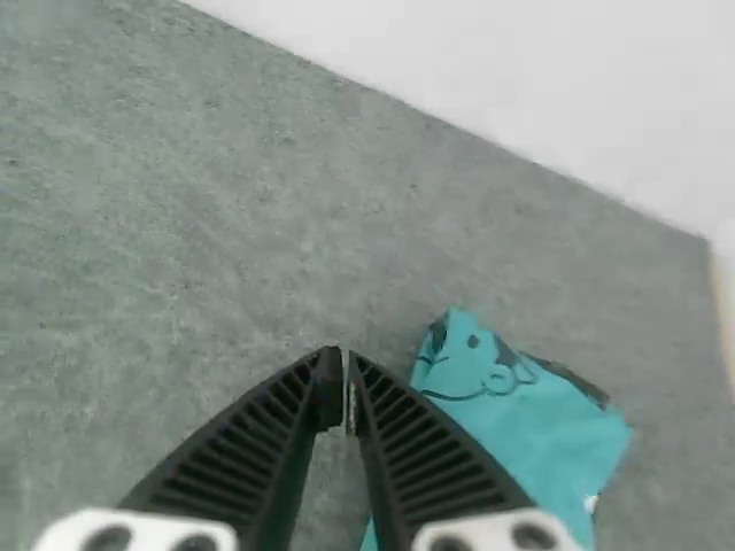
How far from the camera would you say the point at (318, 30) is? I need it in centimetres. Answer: The depth is 44.4 cm.
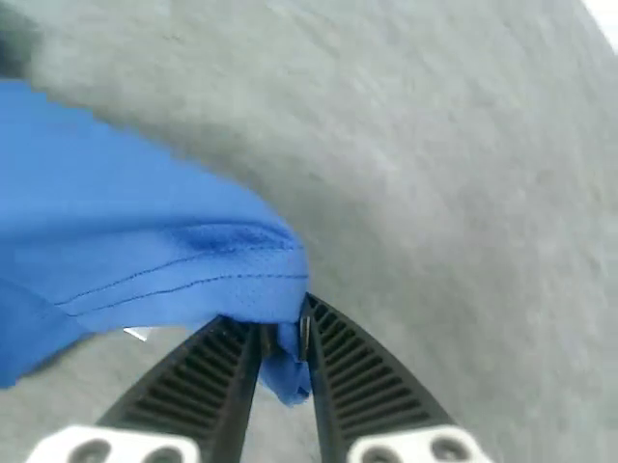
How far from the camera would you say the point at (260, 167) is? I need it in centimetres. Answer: The depth is 21.6 cm.
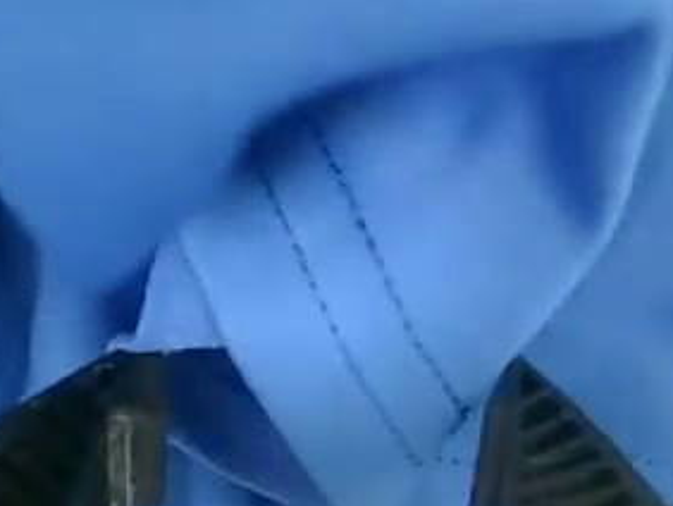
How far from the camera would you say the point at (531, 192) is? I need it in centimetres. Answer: The depth is 12.4 cm.
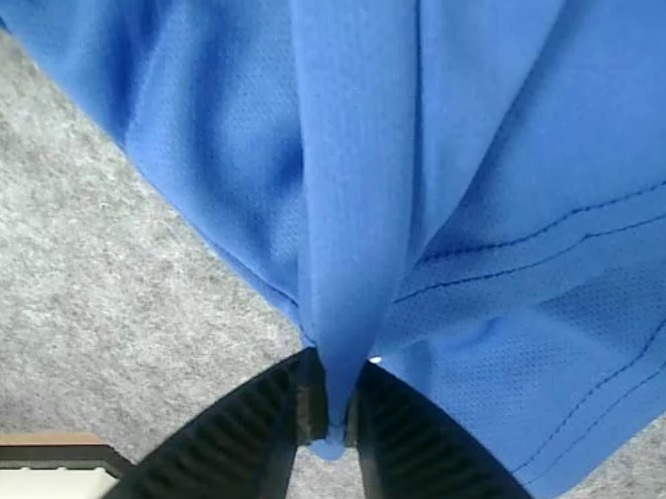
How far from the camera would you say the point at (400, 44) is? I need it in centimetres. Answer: The depth is 10.2 cm.
